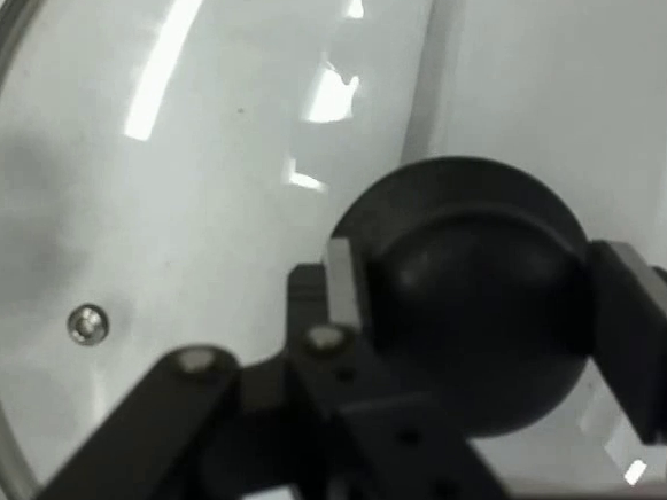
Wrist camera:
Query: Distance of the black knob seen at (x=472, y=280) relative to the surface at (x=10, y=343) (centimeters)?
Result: The distance is about 12.3 centimetres.
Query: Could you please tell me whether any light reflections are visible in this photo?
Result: Yes, there are bright reflections on the shiny surface.
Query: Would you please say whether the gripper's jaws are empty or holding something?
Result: Holding something
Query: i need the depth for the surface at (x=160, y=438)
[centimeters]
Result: Looks like 10.5 centimetres.
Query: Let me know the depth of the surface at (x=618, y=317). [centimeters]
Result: 15.5 centimetres.
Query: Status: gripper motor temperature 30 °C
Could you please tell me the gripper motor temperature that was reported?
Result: The reported gripper motor temperature is 30 °C.
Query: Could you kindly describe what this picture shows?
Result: A dark robotic gripper has its jaws around a round black knob on what looks like a clear glass lid with a small metal-rimmed hole, over a pale surface.
